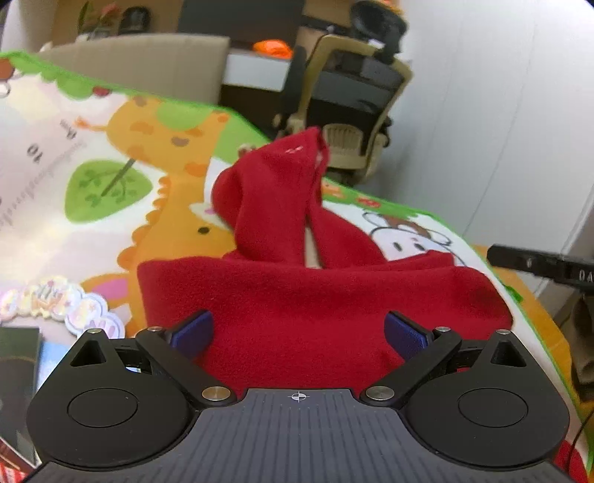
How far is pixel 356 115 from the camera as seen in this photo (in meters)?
1.033

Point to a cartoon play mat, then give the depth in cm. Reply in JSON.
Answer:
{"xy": [111, 178], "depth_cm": 34.7}

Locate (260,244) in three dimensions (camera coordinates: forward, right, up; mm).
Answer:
(235, -31, 2)

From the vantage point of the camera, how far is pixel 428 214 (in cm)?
57.3

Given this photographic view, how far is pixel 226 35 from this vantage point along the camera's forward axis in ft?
3.864

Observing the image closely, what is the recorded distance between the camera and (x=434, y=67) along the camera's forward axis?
1005 millimetres

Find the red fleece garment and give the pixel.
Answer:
(316, 305)

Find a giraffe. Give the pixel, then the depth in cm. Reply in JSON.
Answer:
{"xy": [167, 149], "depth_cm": 45.4}

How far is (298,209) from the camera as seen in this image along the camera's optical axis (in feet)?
0.956

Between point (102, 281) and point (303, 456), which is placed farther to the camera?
point (102, 281)

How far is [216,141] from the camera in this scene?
0.540m

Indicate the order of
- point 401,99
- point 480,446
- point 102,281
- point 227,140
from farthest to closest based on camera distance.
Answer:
point 401,99, point 227,140, point 102,281, point 480,446

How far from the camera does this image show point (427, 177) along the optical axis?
1130 mm

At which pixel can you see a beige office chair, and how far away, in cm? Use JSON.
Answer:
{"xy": [353, 112], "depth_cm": 101.9}

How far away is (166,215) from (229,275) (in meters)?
0.205

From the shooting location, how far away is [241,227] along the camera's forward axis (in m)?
0.239

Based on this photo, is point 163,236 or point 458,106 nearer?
point 163,236

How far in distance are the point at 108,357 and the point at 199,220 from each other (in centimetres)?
27.4

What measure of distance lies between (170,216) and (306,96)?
75.6 cm

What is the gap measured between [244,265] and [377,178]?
1.515m

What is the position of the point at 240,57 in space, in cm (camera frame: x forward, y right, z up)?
(103.1, -26.1, 85.7)
